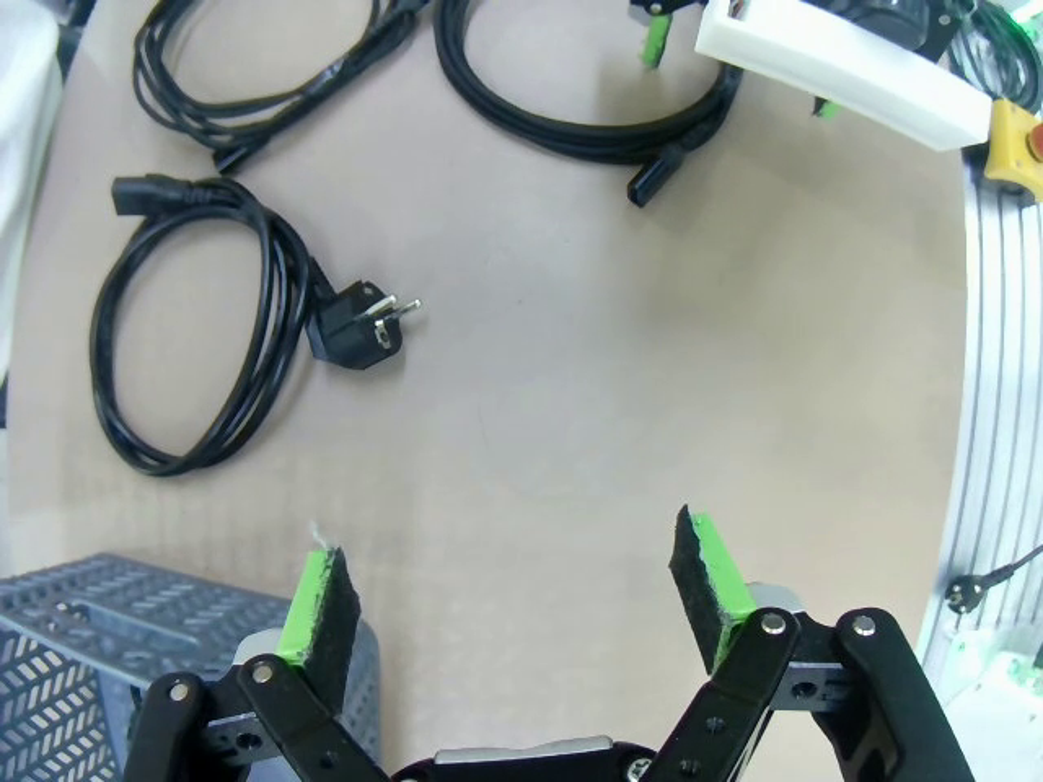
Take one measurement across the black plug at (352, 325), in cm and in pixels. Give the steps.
Actual size ≈ 4.0 cm
Edge pixels: (339, 365), (367, 282)
Size in the image = √((367 - 339)² + (365 - 282)²) = 88 px
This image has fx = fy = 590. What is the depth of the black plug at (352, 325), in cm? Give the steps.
Depth = focal length × actual size / size in the image = 590 × 4.0 / 88 = 26.8 cm
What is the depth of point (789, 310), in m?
0.273
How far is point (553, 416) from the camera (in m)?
0.279
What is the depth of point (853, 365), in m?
0.273
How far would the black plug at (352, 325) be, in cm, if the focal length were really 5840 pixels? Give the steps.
Depth = focal length × actual size / size in the image = 5840 × 4.0 / 88 = 265.5 cm
